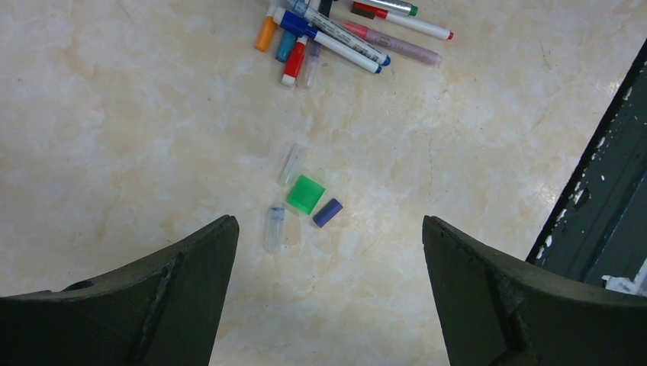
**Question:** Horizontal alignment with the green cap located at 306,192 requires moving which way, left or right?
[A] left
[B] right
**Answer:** [A]

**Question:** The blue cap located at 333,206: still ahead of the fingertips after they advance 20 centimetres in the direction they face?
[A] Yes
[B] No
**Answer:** [B]

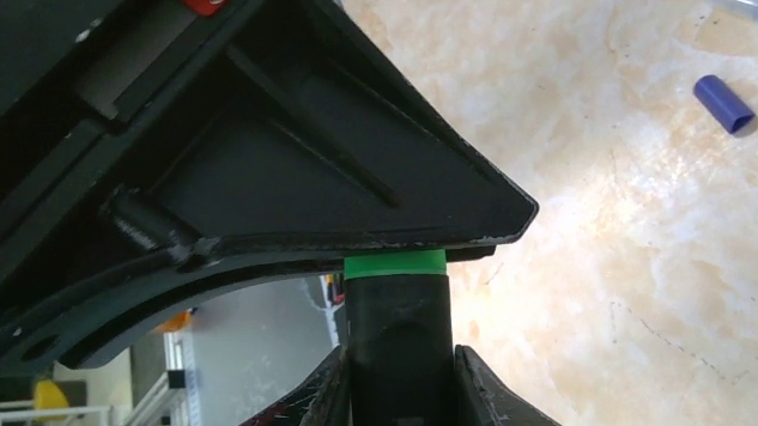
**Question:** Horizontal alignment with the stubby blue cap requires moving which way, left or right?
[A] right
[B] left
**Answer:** [A]

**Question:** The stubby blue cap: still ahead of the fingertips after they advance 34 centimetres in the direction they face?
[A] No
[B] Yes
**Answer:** [A]

